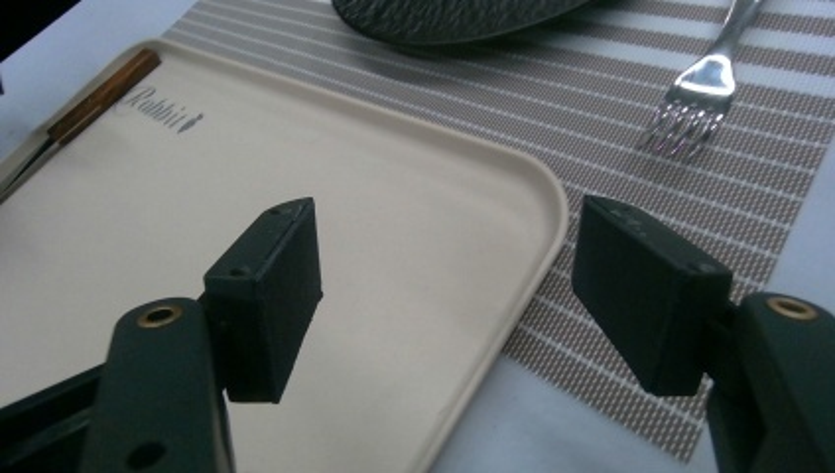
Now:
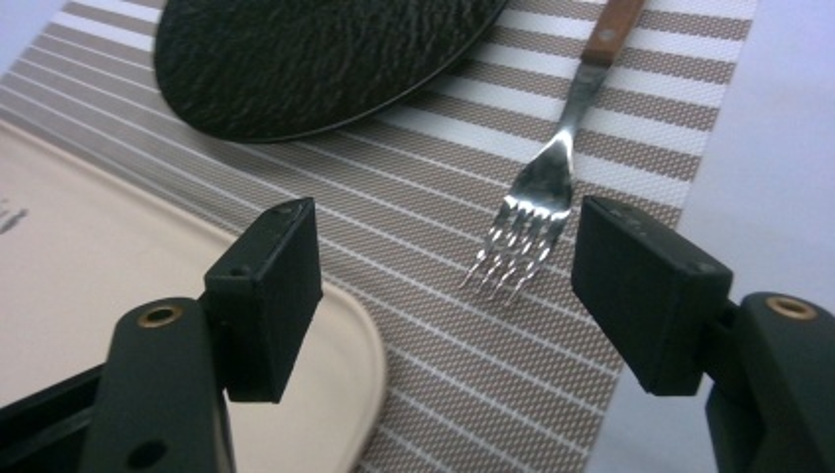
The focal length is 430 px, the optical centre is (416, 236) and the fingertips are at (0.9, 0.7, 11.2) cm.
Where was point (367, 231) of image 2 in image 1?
[530, 124]
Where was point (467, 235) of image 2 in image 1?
[629, 125]
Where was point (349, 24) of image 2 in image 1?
out of view
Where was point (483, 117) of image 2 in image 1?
[638, 38]
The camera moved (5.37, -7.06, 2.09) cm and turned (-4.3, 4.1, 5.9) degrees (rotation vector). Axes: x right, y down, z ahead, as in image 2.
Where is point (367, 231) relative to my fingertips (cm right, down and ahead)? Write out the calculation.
Same point in image 1: (530, 124)
Lens distortion: small
Without the rotation = (530, 124) rotated by (4.3, -4.1, -5.9) degrees = (486, 81)
Shift in y = 81 − 231 = -150 px
Pixels from centre = 81 − 236 = -155 px
Depth = (focal length × move down − pixels from centre × move ahead) / shift = (430 × (-7.06) − (-155) × 2.09) / (-150) = (-3035.8 − (-323.95)) / (-150) = -2711.85 / (-150) = 18.1 cm
Right of the camera = (x − centre x) × depth / focal length = (367 − 416) × 18.1 / 430 = -2.1 cm
Down from the camera = (y − centre y) × depth / focal length = (231 − 236) × 18.1 / 430 = -0.2 cm
From the fingertips = (right, down, depth) − fingertips = (-2.1, -0.2, 18.1) − (0.9, 0.7, 11.2) = (-3.0, -0.9, 6.9) cm
Is that point where the fingertips would close? no
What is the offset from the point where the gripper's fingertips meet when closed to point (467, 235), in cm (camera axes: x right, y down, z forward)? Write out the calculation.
Same point in image 1: (629, 125)
Lens distortion: small
Without the rotation = (629, 125) rotated by (4.3, -4.1, -5.9) degrees = (583, 74)
Shift in y = 74 − 235 = -161 px
Pixels from centre = 74 − 236 = -162 px
Depth = (focal length × move down − pixels from centre × move ahead) / shift = (430 × (-7.06) − (-162) × 2.09) / (-161) = (-3035.8 − (-338.58)) / (-161) = -2697.22 / (-161) = 16.8 cm
Right of the camera = (x − centre x) × depth / focal length = (467 − 416) × 16.8 / 430 = 2.0 cm
Down from the camera = (y − centre y) × depth / focal length = (235 − 236) × 16.8 / 430 = 0.0 cm
From the fingertips = (right, down, depth) − fingertips = (2.0, 0.0, 16.8) − (0.9, 0.7, 11.2) = (1.1, -0.7, 5.6) cm
Is that point where the fingertips would close? no
